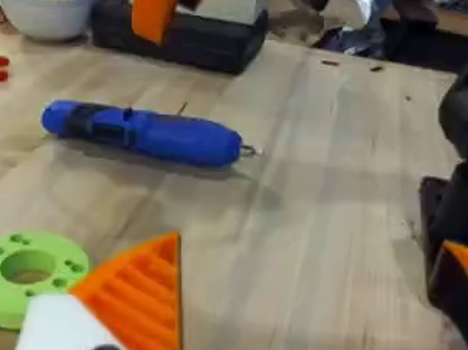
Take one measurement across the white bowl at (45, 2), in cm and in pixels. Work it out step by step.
Actual size: about 12.6 cm
Opposite edges: (2, 6), (92, 6)
Size in the image = 92 - 2 = 90 px
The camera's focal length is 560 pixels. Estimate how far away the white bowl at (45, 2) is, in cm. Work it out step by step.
Depth = focal length * actual size / size in the image = 560 * 12.6 / 90 = 78.4 cm
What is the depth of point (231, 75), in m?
0.791
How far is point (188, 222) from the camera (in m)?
0.493
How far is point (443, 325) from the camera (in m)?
0.415
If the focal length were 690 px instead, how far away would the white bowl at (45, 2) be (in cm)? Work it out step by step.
Depth = focal length * actual size / size in the image = 690 * 12.6 / 90 = 96.6 cm
